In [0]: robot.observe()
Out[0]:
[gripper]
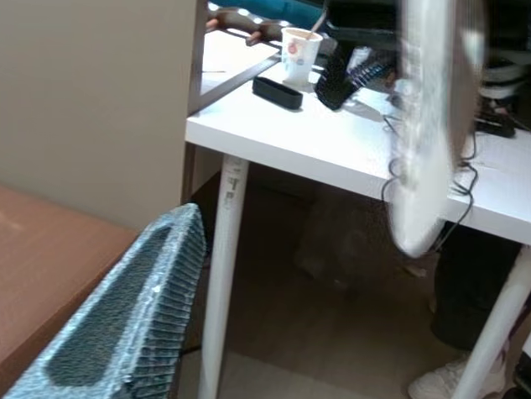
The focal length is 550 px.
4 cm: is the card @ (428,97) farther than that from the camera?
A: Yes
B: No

A

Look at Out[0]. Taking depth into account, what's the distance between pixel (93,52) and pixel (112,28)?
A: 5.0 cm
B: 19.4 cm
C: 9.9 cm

A

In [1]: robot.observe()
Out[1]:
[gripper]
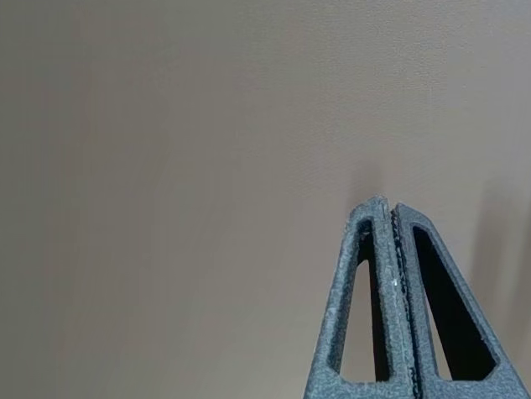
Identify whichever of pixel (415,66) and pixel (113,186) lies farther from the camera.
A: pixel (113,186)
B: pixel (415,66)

A

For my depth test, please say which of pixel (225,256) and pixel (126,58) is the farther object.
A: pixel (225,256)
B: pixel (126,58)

A

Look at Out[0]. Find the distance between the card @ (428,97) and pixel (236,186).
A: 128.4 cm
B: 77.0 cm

B

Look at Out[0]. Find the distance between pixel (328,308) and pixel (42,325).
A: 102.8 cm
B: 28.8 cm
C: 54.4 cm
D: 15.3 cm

A

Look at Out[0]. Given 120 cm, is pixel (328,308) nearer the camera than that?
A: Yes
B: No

B

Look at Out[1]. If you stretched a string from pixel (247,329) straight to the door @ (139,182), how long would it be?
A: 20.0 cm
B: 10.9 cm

A

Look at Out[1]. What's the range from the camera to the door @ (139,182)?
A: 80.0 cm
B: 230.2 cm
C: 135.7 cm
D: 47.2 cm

D

